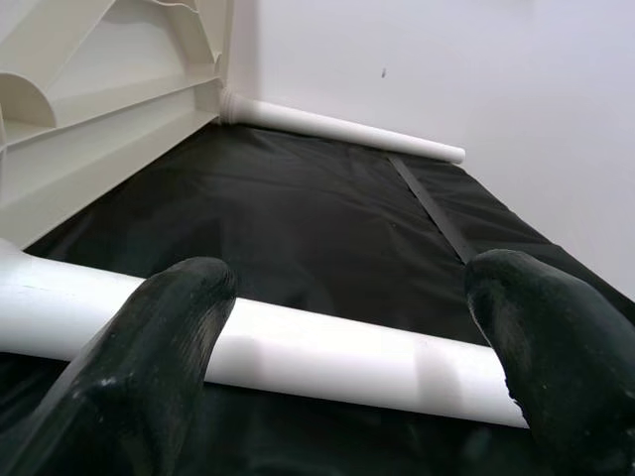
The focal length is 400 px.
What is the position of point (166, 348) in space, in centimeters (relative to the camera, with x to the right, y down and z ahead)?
(-2.4, 1.9, 6.4)

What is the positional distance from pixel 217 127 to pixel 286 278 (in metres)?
0.409

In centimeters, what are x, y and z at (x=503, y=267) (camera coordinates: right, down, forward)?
(4.1, 0.8, 8.7)

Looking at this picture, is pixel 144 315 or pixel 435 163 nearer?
pixel 144 315

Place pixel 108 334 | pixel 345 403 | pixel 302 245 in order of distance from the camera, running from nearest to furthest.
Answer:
pixel 108 334
pixel 345 403
pixel 302 245

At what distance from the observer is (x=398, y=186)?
0.449m

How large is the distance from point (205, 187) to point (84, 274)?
0.641 feet

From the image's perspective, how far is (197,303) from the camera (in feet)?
0.252

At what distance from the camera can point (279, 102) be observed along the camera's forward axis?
58.7cm

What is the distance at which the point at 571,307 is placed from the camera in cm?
6.6

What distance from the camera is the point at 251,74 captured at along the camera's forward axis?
57.0 cm

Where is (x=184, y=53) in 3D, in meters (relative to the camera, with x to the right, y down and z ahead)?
(-0.160, -0.215, 0.486)

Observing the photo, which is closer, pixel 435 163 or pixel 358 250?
pixel 358 250

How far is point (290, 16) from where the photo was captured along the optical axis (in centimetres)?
54.7

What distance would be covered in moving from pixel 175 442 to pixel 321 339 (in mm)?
92

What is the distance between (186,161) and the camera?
405 millimetres

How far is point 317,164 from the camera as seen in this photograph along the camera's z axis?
0.474 m

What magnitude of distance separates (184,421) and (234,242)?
7.38 inches

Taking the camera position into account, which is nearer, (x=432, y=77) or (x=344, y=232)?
(x=344, y=232)

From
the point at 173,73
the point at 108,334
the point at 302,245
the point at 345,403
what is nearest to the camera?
the point at 108,334

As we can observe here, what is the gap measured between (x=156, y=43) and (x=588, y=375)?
445mm

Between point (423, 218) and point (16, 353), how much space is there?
1.010ft

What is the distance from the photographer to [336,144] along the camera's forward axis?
590 millimetres
